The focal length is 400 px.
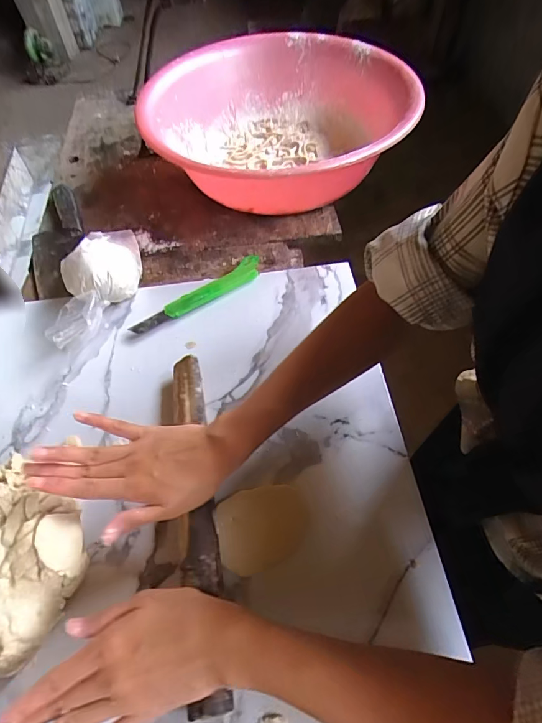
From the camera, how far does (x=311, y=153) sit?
0.687 m

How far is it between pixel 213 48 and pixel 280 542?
2.479 feet

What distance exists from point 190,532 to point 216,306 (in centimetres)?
27.4

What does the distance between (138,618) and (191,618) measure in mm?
37

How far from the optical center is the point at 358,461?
0.403 metres

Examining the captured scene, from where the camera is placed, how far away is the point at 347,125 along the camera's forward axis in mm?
714

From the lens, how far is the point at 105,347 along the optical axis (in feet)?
1.597

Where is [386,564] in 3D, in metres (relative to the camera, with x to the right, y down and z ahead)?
(0.103, 0.181, 0.354)

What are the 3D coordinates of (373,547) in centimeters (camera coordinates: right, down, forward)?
(9.4, 17.0, 36.3)

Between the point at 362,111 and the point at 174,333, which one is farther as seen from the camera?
the point at 362,111

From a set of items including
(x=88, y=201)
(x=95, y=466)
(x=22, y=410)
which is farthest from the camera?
(x=88, y=201)

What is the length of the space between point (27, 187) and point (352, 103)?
1.943 metres

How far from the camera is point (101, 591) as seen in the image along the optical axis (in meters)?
0.349

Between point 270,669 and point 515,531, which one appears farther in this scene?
point 515,531

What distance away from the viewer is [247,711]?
30.5 cm

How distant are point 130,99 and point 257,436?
80.7 cm

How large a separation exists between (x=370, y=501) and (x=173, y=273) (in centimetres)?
39.6

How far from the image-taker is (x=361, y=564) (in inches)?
14.03

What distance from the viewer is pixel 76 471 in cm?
33.5

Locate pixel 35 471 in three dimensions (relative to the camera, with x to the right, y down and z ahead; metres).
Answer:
(-0.194, 0.091, 0.327)

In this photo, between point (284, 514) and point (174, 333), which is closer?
point (284, 514)

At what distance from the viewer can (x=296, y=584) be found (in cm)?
35.0

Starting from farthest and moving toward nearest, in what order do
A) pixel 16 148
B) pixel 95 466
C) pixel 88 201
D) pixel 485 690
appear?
pixel 16 148 > pixel 88 201 > pixel 95 466 > pixel 485 690
